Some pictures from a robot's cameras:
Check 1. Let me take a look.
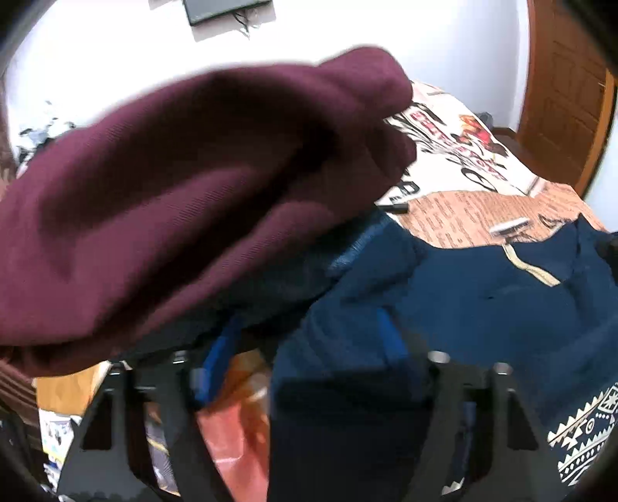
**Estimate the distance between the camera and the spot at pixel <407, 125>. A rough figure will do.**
That's 388 mm.

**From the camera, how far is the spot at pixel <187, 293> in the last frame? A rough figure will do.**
Looks like 62 mm.

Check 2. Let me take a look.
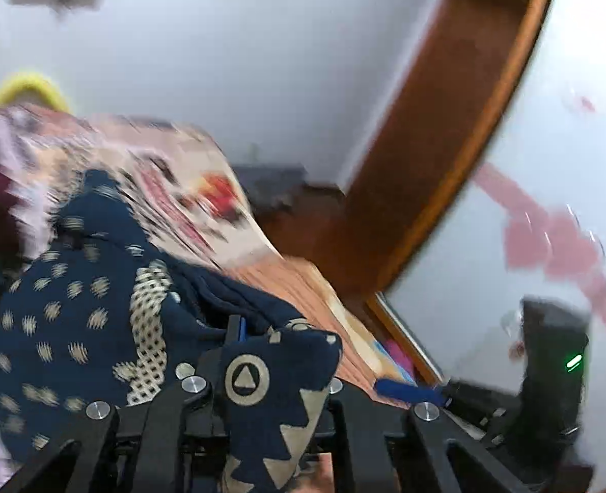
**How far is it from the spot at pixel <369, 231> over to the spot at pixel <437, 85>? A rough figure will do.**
1096 mm or so.

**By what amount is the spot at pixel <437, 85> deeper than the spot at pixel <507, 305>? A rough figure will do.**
753 mm behind.

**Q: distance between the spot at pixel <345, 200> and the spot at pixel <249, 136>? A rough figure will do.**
Just about 932 mm.

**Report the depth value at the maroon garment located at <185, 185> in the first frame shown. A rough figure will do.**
Roughly 53 mm.

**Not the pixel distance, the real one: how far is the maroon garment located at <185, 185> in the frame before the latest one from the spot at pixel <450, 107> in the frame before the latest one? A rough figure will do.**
Around 634 mm.

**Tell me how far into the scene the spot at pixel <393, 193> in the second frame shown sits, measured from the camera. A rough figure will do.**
Approximately 1970 mm.

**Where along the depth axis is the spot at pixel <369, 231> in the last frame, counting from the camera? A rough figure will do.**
The depth is 2110 mm.

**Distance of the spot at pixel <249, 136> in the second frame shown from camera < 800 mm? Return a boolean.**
False

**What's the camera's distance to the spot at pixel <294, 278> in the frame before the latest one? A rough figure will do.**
Looks like 107 mm.

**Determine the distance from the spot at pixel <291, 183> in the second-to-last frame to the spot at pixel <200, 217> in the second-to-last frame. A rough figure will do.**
Just about 31 mm.

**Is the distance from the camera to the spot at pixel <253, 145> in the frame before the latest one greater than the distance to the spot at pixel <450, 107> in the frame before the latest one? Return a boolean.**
False

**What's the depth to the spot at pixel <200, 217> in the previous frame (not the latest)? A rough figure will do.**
Around 56 mm.

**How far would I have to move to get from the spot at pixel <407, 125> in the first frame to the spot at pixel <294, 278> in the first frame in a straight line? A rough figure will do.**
About 429 mm apart.

